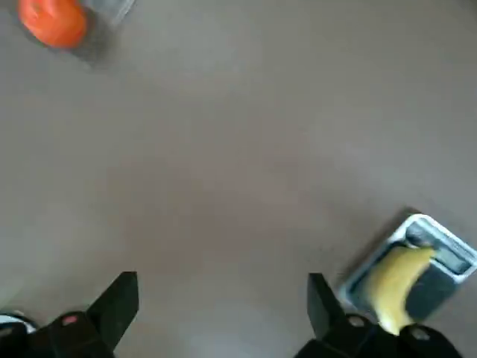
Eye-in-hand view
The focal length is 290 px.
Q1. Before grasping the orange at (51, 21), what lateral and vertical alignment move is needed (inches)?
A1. left by 9.5 inches and up by 9.1 inches

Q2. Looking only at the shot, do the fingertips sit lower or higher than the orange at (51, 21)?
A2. lower

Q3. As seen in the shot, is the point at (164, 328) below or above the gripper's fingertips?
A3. below

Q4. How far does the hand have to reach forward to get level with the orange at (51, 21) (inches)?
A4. 9.6 inches

